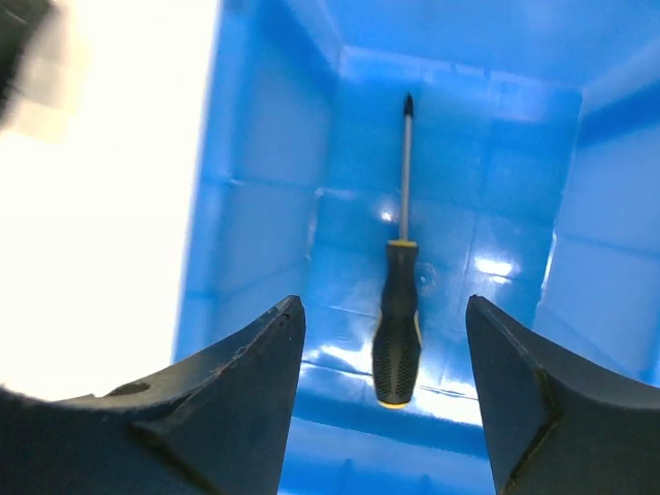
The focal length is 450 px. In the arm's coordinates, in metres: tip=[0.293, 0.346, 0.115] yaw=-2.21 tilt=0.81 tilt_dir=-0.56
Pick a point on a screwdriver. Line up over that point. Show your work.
Screwdriver: at (398, 309)
Spot straight below the gripper: (398, 277)
Gap right in the image ≈ 0.000 m
Gap up in the image ≈ -0.016 m
Image right, in the arm's axes = (cos(yaw), sin(yaw)) = (cos(-2.21), sin(-2.21)) = (-0.597, -0.803)
Image up, in the arm's axes = (-sin(yaw), cos(yaw)) = (0.803, -0.597)
Move = gap right × image right + gap up × image up = 0.000 × (-0.597, -0.803) + (-0.016) × (0.803, -0.597) = (-0.013, 0.010) m
New position = tip + move = (0.293, 0.346) + (-0.013, 0.010) = (0.280, 0.356) m
Length of the move = √((-0.013)² + 0.010²) = 0.016 m
Lined up already (within 0.02 m)? 0.016 < 0.02, so yes
